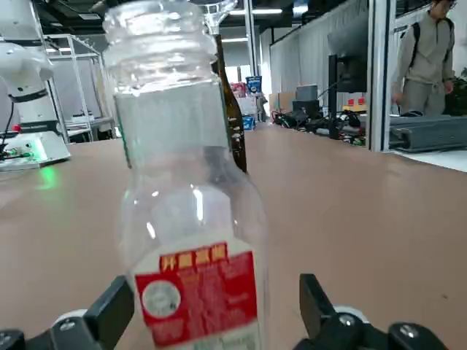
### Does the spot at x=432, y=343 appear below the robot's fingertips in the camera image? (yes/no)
yes

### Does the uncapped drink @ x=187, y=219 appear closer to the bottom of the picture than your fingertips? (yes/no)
no

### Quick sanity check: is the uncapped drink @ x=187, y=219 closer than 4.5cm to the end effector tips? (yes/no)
no

